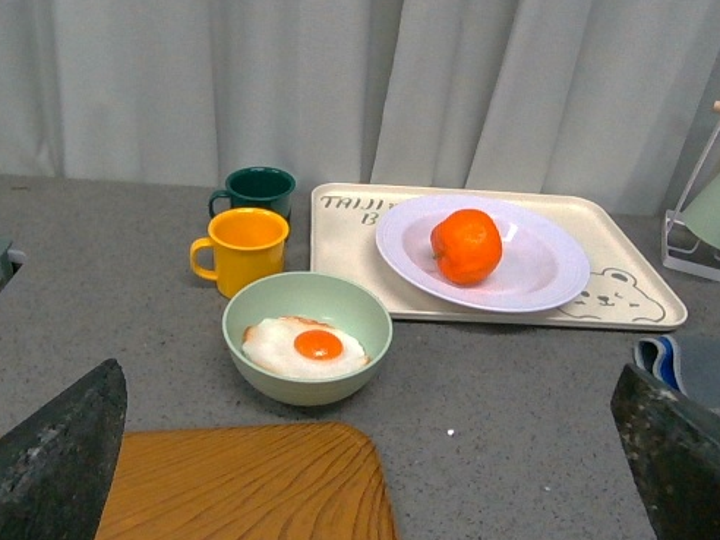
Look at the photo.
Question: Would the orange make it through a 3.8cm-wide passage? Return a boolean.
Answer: false

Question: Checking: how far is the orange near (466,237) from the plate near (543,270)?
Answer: 12.2cm

